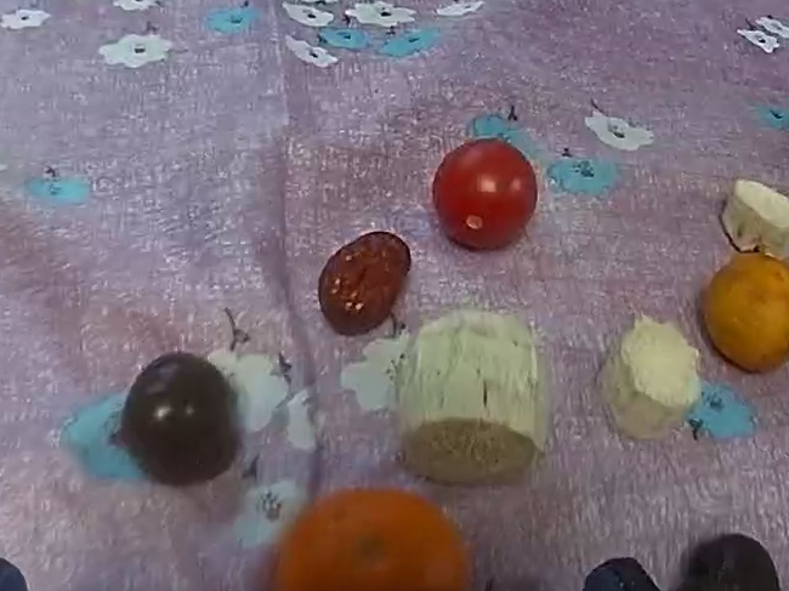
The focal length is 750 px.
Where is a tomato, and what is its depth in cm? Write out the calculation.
Pixel: (484, 193)
Edge pixels: (484, 138), (484, 250)
Apparent span = 250 - 138 = 112 px
True span ≈ 3.0 cm
Distance from the camera = focal length × true span / apparent span = 750 × 3.0 / 112 = 20.1 cm
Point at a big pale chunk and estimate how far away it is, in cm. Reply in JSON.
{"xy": [475, 396], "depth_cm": 14.2}
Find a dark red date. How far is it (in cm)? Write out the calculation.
Pixel: (365, 280)
Edge pixels: (325, 262), (399, 299)
Apparent span = √((399 - 325)² + (299 - 262)²) = 83 px
True span ≈ 2.0 cm
Distance from the camera = focal length × true span / apparent span = 750 × 2.0 / 83 = 18.1 cm
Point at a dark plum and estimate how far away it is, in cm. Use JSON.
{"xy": [730, 590], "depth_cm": 13.2}
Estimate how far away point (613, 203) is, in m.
0.22
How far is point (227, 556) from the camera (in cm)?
15.0
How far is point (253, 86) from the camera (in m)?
0.24
